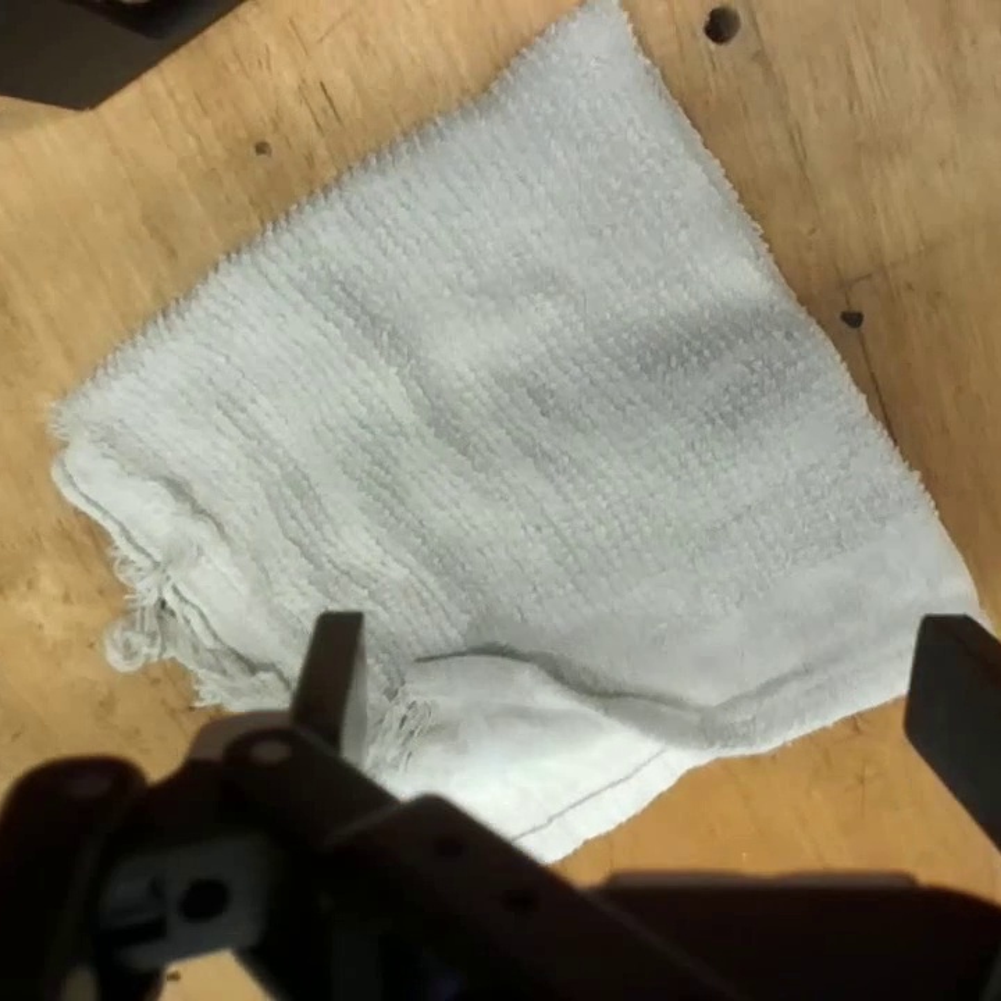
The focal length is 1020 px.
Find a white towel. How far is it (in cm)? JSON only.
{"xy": [484, 421], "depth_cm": 30.0}
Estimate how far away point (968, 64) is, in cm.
27.8
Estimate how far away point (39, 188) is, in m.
0.31
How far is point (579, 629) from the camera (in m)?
0.32
